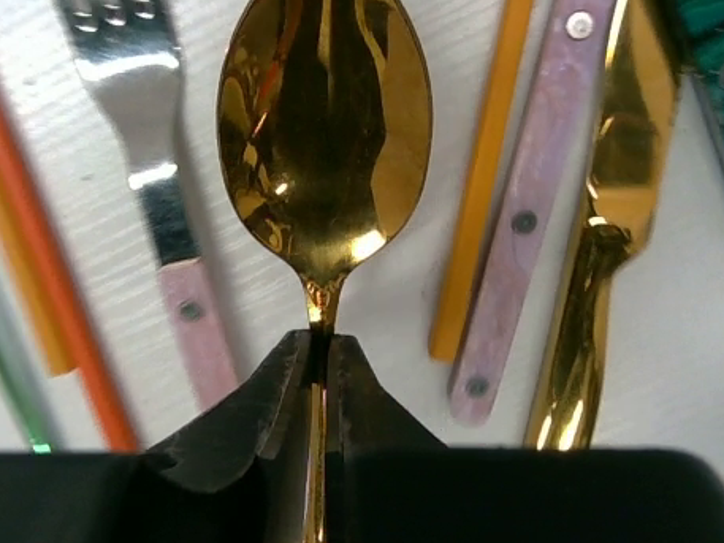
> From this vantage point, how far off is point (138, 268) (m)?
In camera coordinates, point (138, 268) has a depth of 0.158 meters.
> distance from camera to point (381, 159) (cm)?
From where the picture was taken, point (381, 159) is about 11.8 centimeters away.
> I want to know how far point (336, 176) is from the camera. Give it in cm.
In this image, the depth of point (336, 176) is roughly 11.8 centimeters.
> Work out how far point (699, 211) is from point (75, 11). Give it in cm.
In the real scene, point (699, 211) and point (75, 11) are separated by 15.6 centimeters, point to point.
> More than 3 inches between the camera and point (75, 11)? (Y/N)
Y
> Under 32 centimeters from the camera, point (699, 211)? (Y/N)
Y
